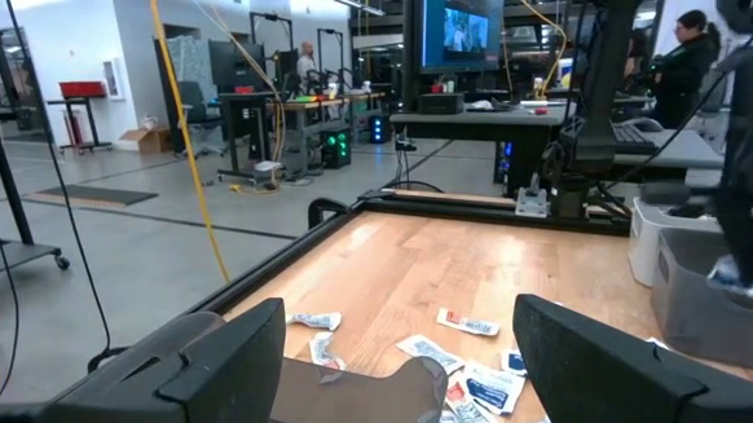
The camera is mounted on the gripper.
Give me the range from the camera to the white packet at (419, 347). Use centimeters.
39.7 cm
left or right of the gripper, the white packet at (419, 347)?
right
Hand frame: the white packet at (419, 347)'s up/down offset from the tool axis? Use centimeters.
down 17.8 cm
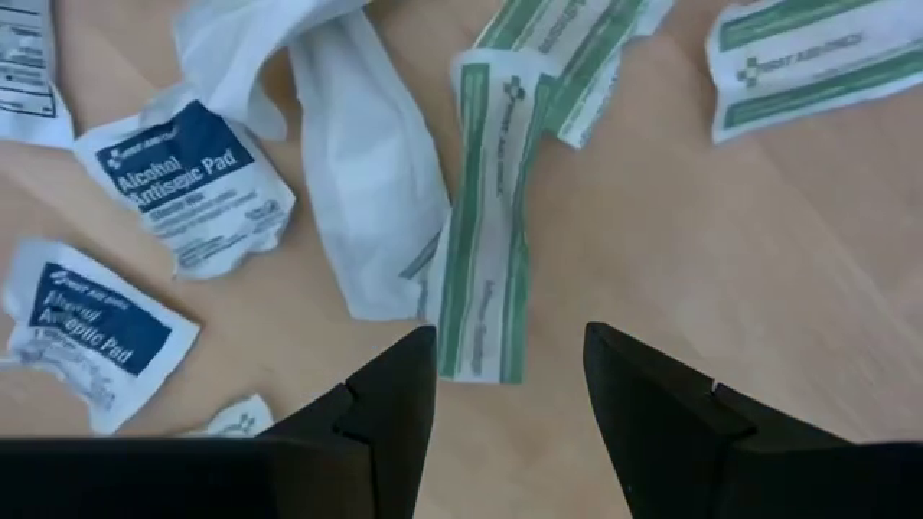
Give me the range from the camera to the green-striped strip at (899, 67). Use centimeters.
10.5 cm
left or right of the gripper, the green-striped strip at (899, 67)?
right
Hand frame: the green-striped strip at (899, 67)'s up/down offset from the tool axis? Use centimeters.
up 6.0 cm
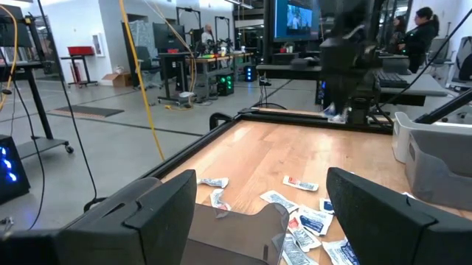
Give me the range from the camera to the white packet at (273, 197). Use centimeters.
39.7 cm
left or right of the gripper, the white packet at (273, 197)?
right
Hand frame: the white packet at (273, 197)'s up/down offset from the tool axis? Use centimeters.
down 17.8 cm
